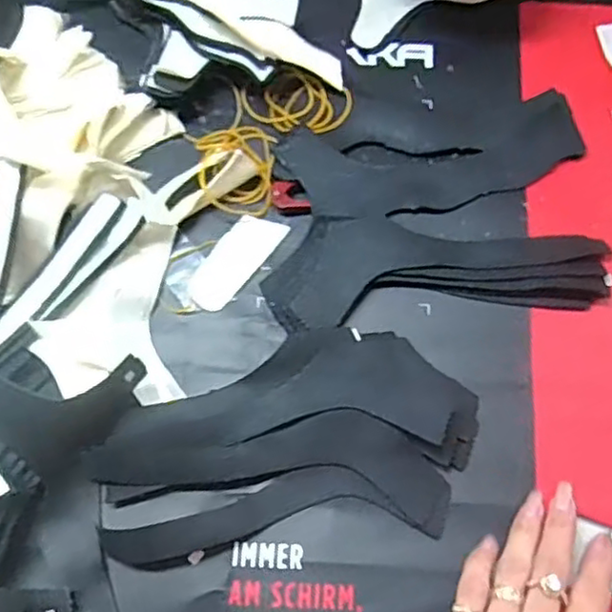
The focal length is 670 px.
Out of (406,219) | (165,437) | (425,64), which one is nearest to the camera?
(165,437)

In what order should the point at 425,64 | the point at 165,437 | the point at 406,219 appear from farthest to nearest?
1. the point at 425,64
2. the point at 406,219
3. the point at 165,437

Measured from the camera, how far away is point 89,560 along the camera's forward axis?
1.135ft

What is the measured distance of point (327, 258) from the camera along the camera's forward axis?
0.389 m

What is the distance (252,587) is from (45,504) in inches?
4.57

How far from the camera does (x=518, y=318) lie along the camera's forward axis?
1.244 feet

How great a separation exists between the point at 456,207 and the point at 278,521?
0.692 ft

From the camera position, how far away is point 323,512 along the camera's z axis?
349 mm

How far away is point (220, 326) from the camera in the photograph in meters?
0.393

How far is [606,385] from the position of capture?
0.370 metres

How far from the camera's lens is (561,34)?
45.7 centimetres

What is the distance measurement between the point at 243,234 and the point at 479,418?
0.174 metres

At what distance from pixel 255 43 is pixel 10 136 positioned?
0.495 ft

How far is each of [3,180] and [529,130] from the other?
12.13 inches

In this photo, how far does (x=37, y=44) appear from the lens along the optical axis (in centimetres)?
43.6

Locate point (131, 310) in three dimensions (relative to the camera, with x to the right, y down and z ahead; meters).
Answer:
(-0.098, 0.003, 0.388)

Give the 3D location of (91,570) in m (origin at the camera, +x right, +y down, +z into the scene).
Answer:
(-0.110, 0.136, 0.343)

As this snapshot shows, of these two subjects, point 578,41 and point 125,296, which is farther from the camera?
point 578,41

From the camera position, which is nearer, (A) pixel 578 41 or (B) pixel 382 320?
(B) pixel 382 320

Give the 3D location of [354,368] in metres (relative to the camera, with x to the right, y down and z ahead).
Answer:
(0.027, 0.035, 0.365)

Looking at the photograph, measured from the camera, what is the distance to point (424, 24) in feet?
1.509

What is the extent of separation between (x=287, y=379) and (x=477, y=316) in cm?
11.6

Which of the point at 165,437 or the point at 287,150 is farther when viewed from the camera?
the point at 287,150
